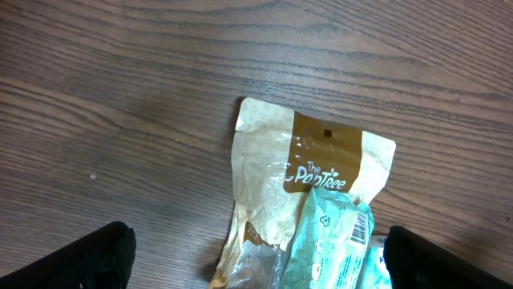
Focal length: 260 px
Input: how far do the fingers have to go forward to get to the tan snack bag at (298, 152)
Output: ~10.7 centimeters.
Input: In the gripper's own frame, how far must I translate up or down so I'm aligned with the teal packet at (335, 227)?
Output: 7.3 centimeters down.
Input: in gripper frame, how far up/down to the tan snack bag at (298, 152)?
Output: 2.1 centimeters down.
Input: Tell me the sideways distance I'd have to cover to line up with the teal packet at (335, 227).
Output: 6.1 centimeters right.
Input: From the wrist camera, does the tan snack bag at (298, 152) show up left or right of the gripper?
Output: Right.
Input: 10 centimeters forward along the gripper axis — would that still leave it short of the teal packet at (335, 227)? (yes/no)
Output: No.
